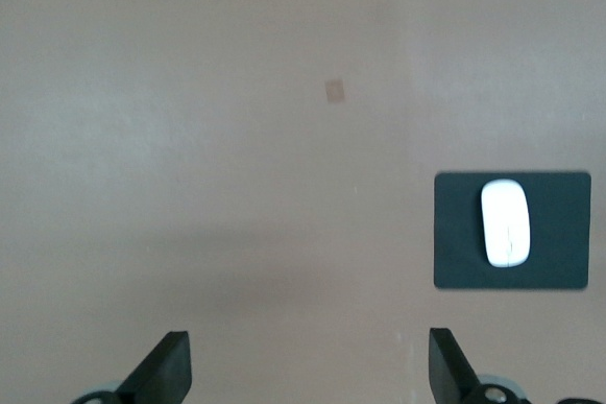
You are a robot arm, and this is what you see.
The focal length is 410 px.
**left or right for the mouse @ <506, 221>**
Right, as far as I can tell.

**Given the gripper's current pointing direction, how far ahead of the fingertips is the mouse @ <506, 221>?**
That'd be 14.3 in.

